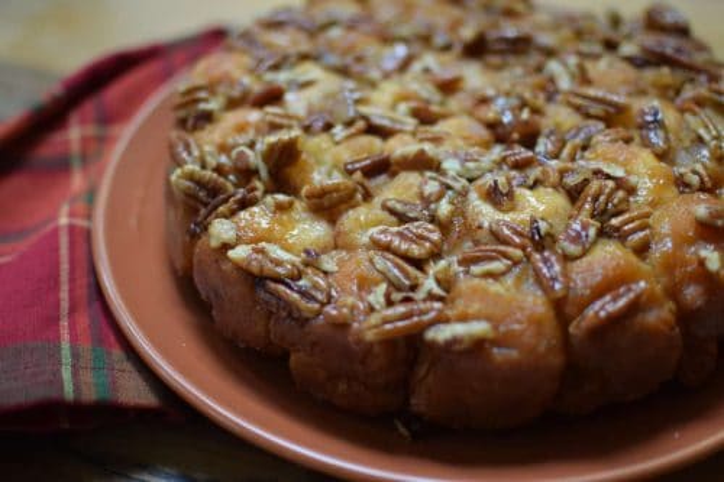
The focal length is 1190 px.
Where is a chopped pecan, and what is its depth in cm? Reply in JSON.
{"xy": [401, 320], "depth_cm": 40.2}
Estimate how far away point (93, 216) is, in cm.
52.7
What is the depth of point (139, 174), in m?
0.554
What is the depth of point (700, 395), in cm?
42.6
